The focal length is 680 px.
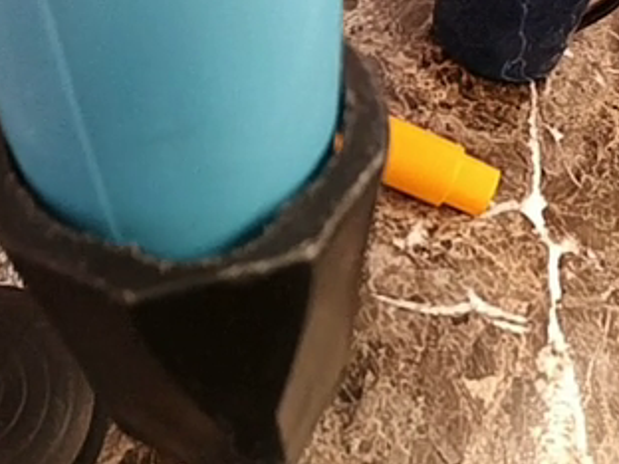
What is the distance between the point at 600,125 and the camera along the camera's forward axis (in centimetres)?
37.1

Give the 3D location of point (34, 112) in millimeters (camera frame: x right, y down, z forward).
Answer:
(-21, -9, 48)

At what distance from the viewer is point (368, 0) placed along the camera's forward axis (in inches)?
16.38

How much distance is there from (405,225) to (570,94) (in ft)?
0.487

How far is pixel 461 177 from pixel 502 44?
0.319ft

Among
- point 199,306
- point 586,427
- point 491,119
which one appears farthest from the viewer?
point 491,119

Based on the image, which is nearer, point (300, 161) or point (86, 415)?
point (300, 161)

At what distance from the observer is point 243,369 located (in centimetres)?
6.0

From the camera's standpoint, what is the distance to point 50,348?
10.24 inches

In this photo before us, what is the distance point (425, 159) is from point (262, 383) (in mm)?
264

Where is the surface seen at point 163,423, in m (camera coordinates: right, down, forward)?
(-0.015, 0.020, 0.068)

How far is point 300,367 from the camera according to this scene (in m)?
0.062

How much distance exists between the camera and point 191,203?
0.172ft

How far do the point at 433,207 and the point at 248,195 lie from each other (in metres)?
0.283

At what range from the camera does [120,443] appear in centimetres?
25.6

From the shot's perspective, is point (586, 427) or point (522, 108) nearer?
point (586, 427)

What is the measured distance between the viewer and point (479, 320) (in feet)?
0.976

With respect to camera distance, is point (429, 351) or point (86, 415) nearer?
point (86, 415)

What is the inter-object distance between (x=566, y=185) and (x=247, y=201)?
1.060 feet

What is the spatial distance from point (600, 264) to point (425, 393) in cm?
11.6

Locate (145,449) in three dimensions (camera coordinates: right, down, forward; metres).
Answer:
(-0.065, 0.086, 0.256)

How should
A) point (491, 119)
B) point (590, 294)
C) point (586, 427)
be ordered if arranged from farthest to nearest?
point (491, 119)
point (590, 294)
point (586, 427)

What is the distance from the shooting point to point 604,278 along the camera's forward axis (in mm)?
313
